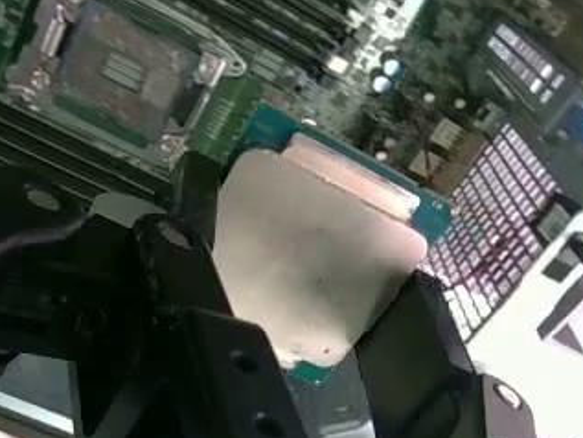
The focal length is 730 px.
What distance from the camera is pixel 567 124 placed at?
0.872 ft

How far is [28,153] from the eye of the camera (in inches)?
14.92

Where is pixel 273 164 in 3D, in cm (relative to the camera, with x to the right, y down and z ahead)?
(-0.3, -1.0, 13.4)

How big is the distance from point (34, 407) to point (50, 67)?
0.554 feet

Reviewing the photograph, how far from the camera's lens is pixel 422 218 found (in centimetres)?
14.2

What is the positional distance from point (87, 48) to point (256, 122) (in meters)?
0.248

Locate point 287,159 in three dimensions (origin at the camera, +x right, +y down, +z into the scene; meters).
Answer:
(-0.001, -0.011, 0.135)

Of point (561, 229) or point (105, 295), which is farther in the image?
point (561, 229)

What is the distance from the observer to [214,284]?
0.101 meters

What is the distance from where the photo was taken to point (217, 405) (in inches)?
2.93

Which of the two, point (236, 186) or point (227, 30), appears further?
point (227, 30)

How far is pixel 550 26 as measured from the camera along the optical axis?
0.295 meters

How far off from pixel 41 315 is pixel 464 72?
0.308 metres

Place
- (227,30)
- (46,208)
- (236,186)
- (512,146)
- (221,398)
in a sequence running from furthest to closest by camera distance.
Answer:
1. (227,30)
2. (512,146)
3. (236,186)
4. (46,208)
5. (221,398)

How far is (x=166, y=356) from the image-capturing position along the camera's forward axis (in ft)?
0.282

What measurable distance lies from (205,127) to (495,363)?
19.2 centimetres

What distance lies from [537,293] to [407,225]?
0.128m

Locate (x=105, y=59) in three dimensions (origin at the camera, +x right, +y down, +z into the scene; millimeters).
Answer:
(-90, -77, 357)

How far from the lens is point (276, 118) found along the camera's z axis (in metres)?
0.134

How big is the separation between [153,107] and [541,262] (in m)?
0.209

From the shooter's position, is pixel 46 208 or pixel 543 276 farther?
pixel 543 276

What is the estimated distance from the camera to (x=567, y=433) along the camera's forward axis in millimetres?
513

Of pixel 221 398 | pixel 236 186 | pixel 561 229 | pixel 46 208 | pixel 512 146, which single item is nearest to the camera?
pixel 221 398
